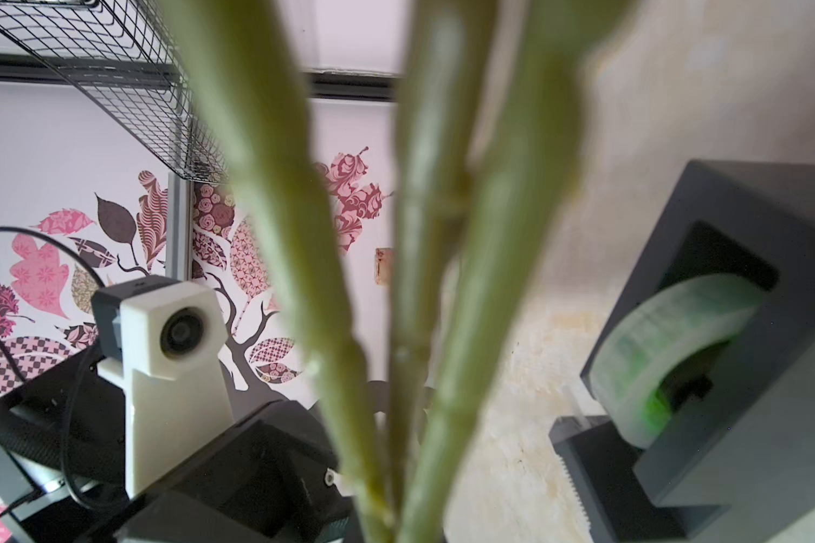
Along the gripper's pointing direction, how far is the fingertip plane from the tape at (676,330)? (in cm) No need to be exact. 1 cm
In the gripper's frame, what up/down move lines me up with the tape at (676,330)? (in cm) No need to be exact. Up 4 cm
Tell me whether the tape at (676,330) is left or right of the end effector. Right
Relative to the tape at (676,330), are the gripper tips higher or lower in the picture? Lower
